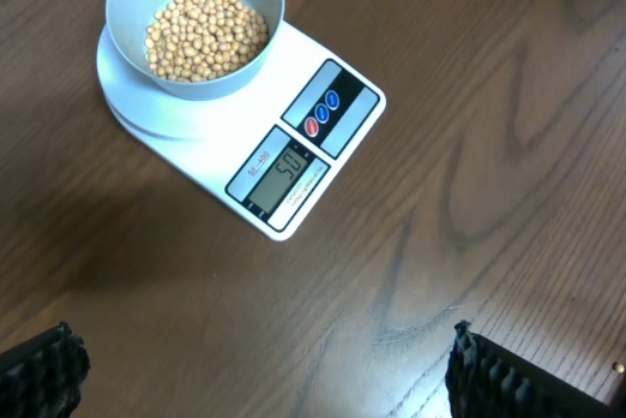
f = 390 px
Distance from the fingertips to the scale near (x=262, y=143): 227 mm.
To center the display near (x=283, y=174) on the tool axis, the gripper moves 12 mm to the right and 32 mm down.
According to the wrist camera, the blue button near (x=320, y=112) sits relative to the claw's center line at 10 mm up.
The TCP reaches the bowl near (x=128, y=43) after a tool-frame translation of 97 mm to the left, 62 mm up and 222 mm forward.
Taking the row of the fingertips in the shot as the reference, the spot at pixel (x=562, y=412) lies below it.
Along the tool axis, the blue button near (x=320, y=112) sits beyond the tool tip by 247 mm.
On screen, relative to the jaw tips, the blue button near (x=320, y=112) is higher.
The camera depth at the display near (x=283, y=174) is 303 mm.
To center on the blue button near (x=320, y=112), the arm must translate right.
